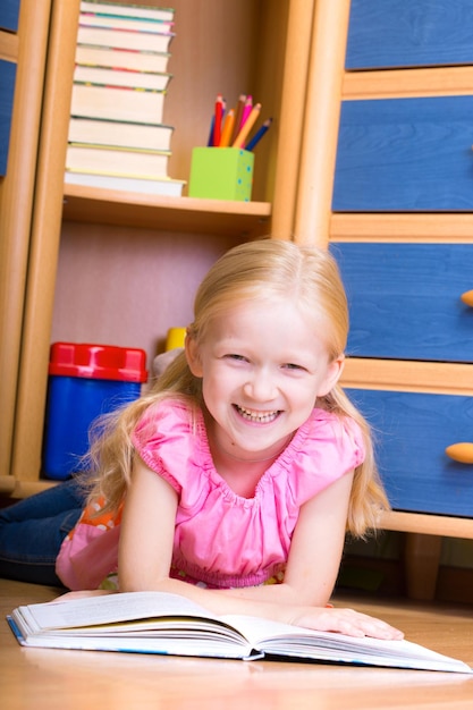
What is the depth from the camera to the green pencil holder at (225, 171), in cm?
224.6
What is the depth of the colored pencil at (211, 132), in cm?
229.6
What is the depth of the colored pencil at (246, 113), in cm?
229.3
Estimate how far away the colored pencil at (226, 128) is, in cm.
227.9
